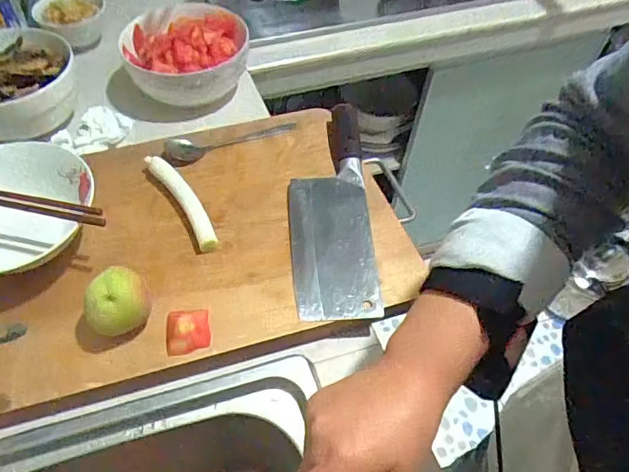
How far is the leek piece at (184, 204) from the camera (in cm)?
53.7
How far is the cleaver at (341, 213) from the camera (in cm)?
54.3
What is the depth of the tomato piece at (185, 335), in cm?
45.5
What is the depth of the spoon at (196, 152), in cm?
60.9
